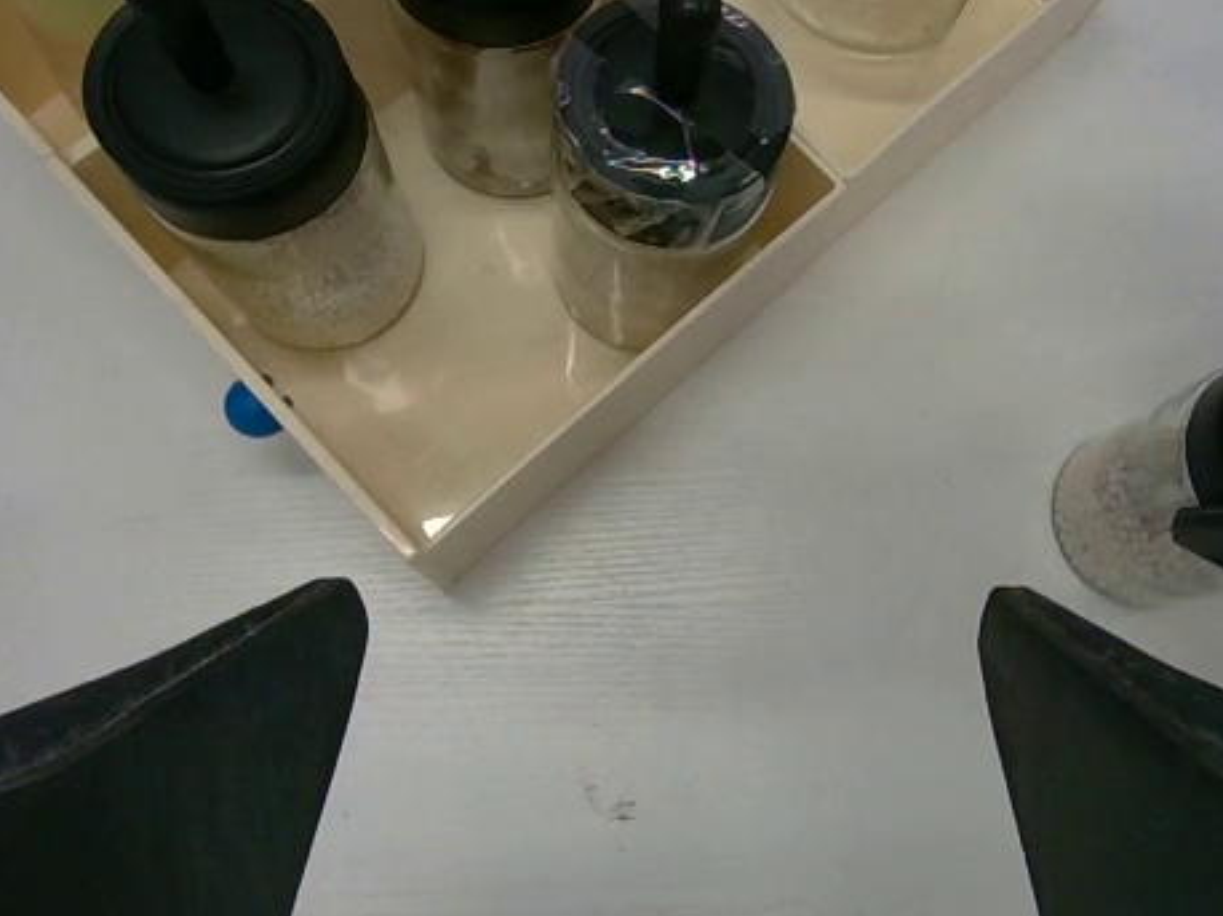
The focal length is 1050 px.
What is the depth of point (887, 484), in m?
0.363
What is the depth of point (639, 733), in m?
0.335
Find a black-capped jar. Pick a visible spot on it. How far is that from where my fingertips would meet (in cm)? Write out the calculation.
Where the fingertips would meet: pixel (670, 604), depth: about 14.9 cm
Black-capped jar: pixel (225, 100), depth: about 24.2 cm
Forward = object depth - fingertip depth = 24.2 - 14.9 = 9.3 cm
Right of the fingertips: about -10.8 cm
Down from the fingertips: about -10.7 cm
Straight-line distance = sqrt(forward^2 + right^2 + down^2) = sqrt(9.3^2 + (-10.8)^2 + (-10.7)^2) = 17.8 cm
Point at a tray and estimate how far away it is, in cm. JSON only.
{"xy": [457, 420], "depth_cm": 34.6}
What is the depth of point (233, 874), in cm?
11.1
